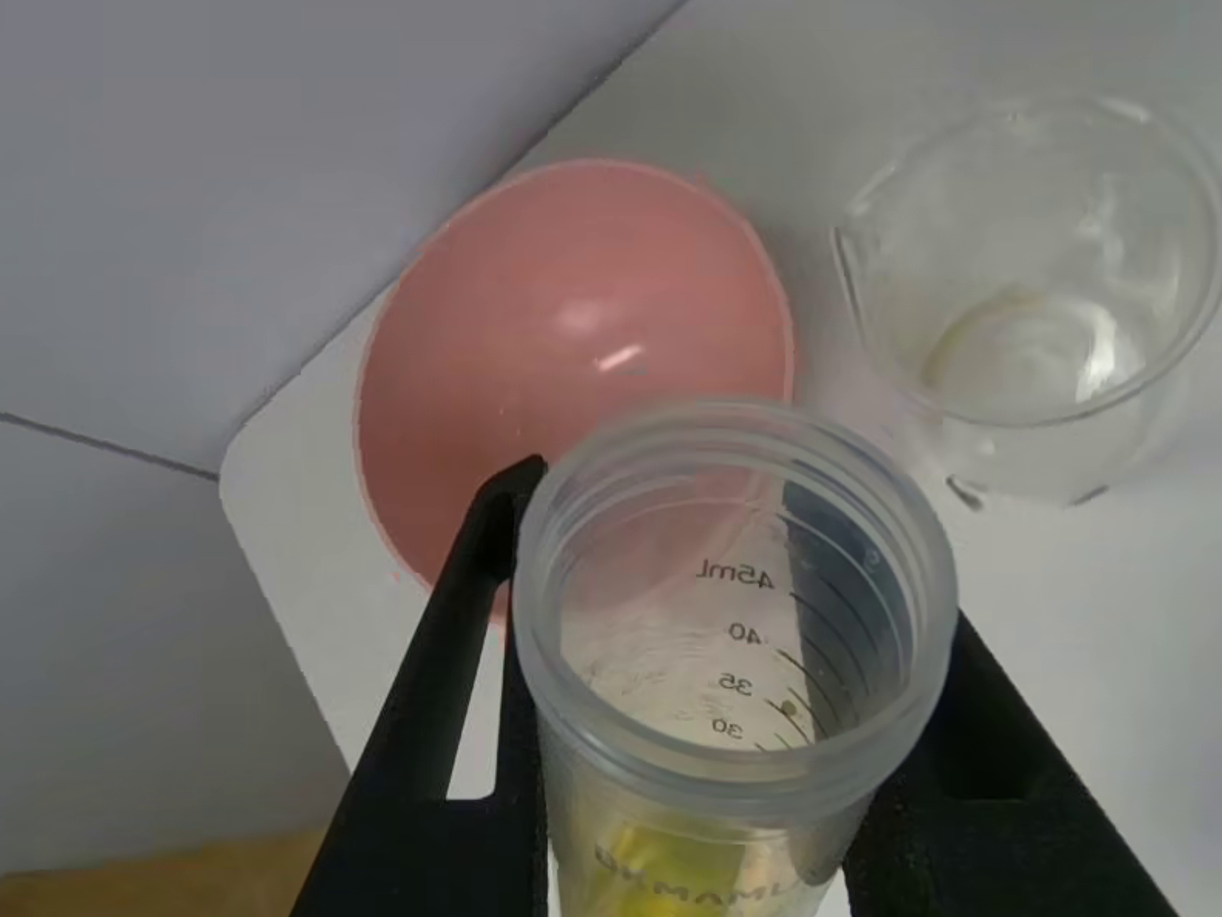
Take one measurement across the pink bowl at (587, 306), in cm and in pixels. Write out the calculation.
Physical size ≈ 14.5 cm
Edges: (357, 437), (754, 235)
Apparent size = √((754 - 357)² + (437 - 235)²) = 445 px
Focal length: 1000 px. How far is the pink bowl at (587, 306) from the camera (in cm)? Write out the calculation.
Distance = focal length · physical size / apparent size = 1000 · 14.5 / 445 = 32.6 cm
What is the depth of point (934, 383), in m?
0.327
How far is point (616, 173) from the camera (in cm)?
30.6
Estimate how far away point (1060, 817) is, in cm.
7.6
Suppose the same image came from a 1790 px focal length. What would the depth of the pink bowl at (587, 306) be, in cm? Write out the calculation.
Distance = focal length · physical size / apparent size = 1790 · 14.5 / 445 = 58.3 cm
